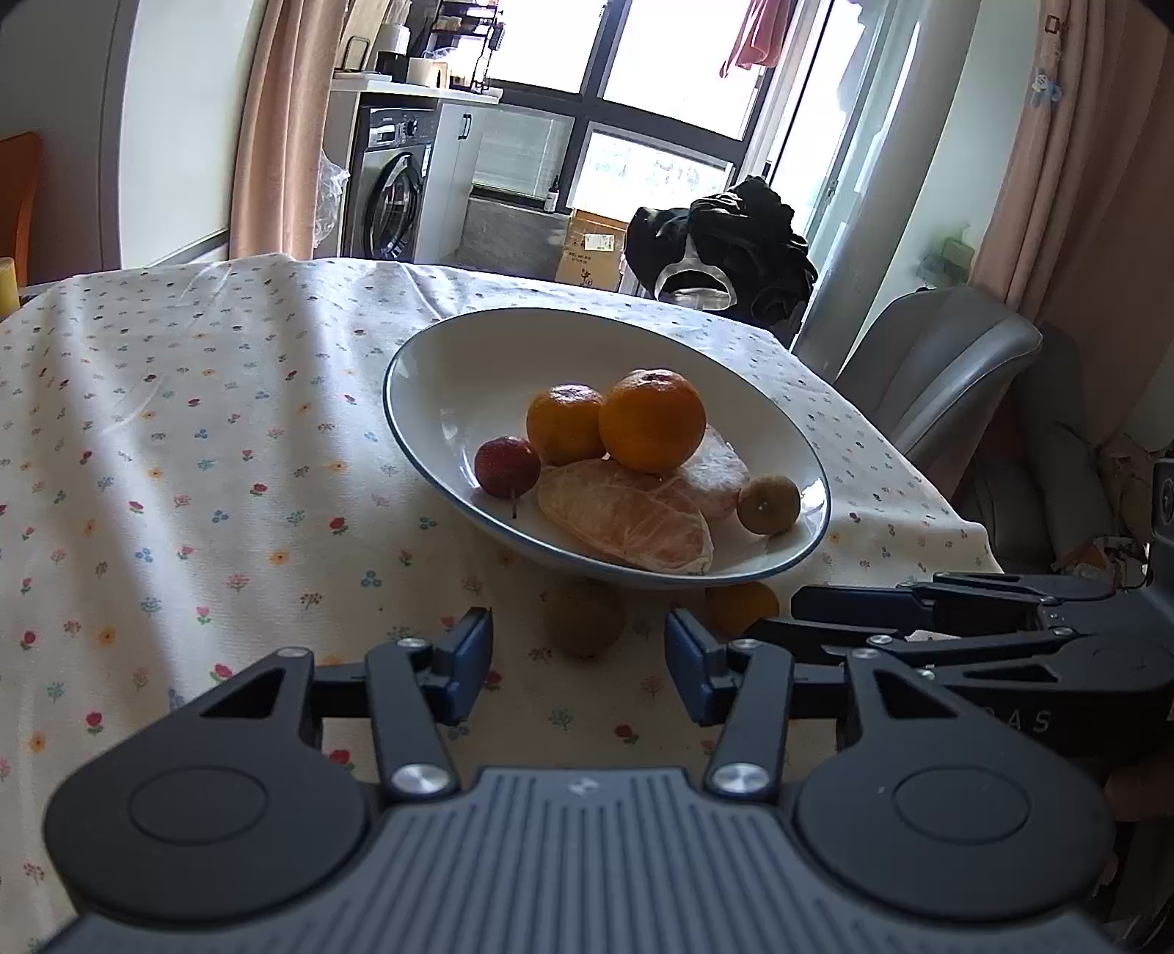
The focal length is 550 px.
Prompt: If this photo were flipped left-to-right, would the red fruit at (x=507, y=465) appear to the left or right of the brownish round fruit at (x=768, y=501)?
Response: right

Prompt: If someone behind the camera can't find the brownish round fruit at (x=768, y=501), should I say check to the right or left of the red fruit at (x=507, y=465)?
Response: right

